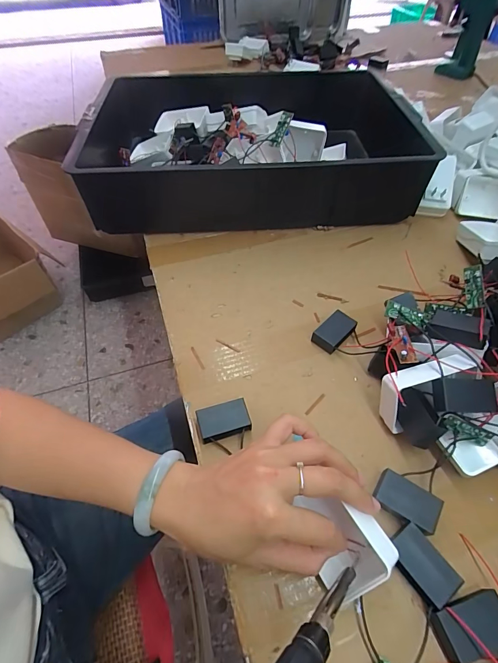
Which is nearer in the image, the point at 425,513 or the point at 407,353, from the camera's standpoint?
the point at 425,513

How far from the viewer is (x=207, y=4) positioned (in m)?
1.329

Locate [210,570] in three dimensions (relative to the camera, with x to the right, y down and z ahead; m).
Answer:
(-0.100, 0.623, 0.892)

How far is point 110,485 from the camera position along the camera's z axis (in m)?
0.268

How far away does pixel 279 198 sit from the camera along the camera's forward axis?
1.557 feet

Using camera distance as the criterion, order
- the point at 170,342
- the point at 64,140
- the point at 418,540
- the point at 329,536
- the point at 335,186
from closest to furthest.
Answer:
the point at 329,536 → the point at 418,540 → the point at 170,342 → the point at 335,186 → the point at 64,140

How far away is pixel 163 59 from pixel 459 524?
4.589ft

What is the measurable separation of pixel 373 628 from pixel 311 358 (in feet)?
0.752

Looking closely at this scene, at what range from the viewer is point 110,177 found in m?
0.429

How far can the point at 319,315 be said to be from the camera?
1.383 feet

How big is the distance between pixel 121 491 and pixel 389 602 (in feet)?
0.718

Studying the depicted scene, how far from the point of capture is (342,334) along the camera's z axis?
1.260 ft

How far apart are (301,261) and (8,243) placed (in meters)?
1.425

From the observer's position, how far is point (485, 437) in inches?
12.03

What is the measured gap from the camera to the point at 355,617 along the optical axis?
24.9 centimetres

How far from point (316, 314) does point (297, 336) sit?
4.1 cm

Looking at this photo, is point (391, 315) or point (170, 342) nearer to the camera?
point (391, 315)

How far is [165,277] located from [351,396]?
27.9cm

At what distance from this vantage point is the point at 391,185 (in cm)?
47.3

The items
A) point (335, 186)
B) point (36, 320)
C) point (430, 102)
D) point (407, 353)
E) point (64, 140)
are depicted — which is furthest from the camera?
point (36, 320)

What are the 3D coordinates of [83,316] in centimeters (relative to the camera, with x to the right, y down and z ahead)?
(-67.3, -6.2, 139.7)

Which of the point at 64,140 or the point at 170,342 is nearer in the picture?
the point at 170,342

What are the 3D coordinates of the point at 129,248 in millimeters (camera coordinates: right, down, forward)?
(-495, -344, 1425)
